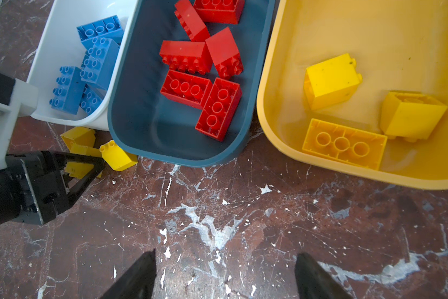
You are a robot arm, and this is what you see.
[request] Is the yellow brick at [120, 159] located right of the jaws in this frame? Return a boolean.
[reply] false
[request] In the camera view, which horizontal direction from the gripper is the yellow lego at [412, 113] in?
[reply] right
[request] In the wrist camera image, does the yellow tub at [416, 37] need to be moved right or left to be at the yellow brick at [120, 159]?
[reply] left
